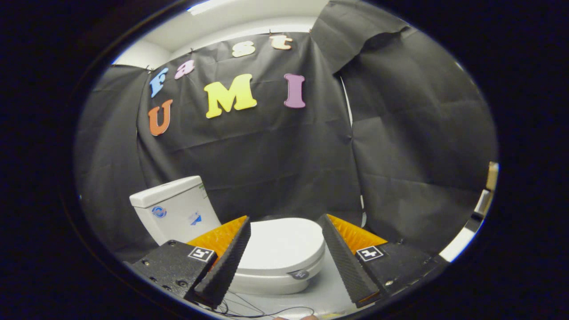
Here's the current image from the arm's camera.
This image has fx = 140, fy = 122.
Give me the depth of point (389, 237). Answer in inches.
22.5 inches
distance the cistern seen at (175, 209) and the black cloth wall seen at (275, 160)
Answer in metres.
0.779 metres
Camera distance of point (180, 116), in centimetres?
84.6 centimetres
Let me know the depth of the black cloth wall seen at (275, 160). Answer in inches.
41.1 inches
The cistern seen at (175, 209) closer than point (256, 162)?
yes
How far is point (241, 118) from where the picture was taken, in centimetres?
93.1 centimetres
